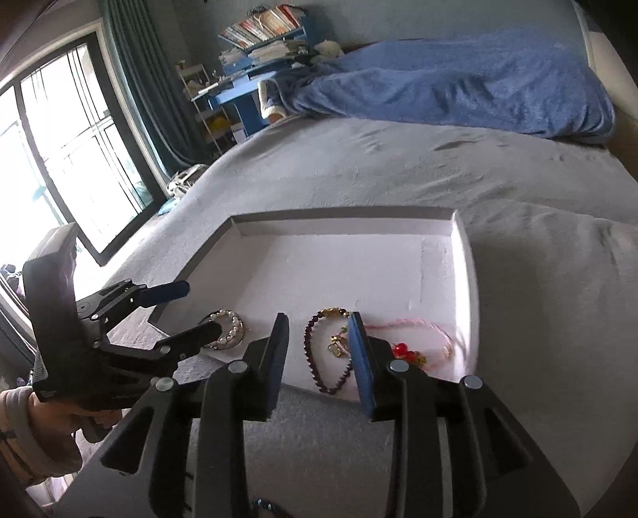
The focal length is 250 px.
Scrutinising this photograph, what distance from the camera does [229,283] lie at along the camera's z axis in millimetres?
282

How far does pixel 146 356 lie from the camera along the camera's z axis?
0.124 m

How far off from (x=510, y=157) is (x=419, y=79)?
18.43 inches

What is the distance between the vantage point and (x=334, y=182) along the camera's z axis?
0.405 meters

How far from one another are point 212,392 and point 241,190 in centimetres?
49.2

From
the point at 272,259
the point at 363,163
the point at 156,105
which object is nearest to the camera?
the point at 272,259

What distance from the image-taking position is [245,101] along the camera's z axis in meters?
1.588

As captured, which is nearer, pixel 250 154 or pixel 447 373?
pixel 447 373

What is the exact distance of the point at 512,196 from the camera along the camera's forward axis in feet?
0.863

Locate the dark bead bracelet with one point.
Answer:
(309,350)

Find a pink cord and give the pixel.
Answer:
(402, 350)

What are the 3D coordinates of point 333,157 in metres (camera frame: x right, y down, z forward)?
(0.037, -0.225, 0.497)

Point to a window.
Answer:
(60, 159)

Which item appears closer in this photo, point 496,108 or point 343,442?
point 343,442

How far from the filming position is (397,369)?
0.245 feet

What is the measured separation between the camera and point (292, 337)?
205 mm

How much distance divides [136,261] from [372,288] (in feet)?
1.466

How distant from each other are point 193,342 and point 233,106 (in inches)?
87.87

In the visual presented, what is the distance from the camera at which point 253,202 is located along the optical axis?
1.421 feet

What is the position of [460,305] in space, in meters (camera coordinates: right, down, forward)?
(0.115, 0.035, 0.170)
